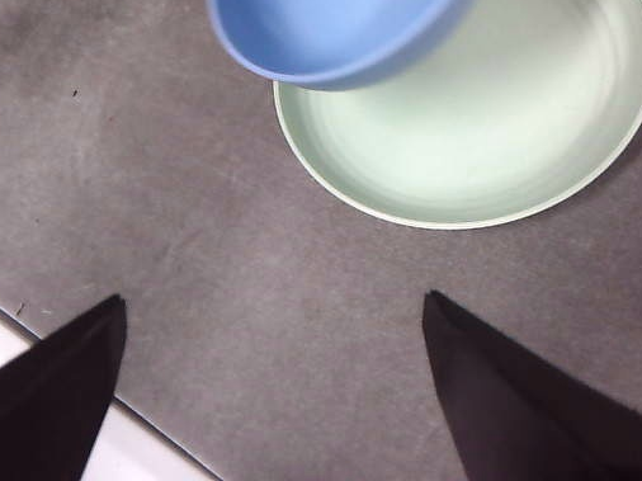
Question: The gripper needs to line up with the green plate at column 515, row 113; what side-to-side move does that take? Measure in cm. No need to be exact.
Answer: Right by 13 centimeters

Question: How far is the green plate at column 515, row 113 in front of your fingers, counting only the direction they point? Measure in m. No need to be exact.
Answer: Around 0.20 meters

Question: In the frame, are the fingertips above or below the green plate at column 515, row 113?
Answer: Below

